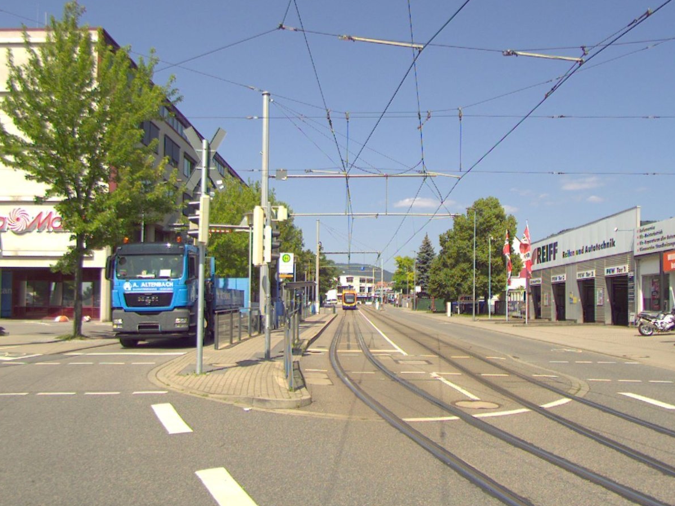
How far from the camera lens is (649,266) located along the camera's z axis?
30450 mm

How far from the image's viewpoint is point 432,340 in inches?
780

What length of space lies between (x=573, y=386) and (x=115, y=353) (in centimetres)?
1029

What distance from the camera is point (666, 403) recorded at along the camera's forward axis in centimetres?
817

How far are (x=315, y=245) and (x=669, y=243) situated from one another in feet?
124

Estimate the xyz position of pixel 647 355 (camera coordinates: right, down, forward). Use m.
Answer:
(8.98, 2.86, 16.01)

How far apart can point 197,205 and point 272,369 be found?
331cm

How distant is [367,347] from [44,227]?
28.5 m

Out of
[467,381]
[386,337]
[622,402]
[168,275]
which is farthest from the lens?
[386,337]

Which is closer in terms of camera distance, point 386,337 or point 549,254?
point 386,337

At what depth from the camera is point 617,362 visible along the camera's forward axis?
14.5 m

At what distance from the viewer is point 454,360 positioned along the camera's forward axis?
13.7 m

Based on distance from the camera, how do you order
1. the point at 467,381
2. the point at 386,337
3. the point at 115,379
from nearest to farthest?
the point at 115,379, the point at 467,381, the point at 386,337

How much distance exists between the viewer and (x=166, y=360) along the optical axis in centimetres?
1184

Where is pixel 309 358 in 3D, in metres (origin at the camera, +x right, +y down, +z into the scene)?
(-0.68, 2.45, 13.32)

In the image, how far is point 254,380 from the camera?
9196mm

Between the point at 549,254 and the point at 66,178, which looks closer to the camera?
the point at 66,178

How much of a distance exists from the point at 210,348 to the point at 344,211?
10.6m

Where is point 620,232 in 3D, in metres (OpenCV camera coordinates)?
(17.06, -1.14, 33.65)

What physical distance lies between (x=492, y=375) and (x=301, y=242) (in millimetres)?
51324

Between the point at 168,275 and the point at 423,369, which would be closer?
the point at 423,369

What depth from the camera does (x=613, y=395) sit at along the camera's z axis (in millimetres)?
8941

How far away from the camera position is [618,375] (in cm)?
1175
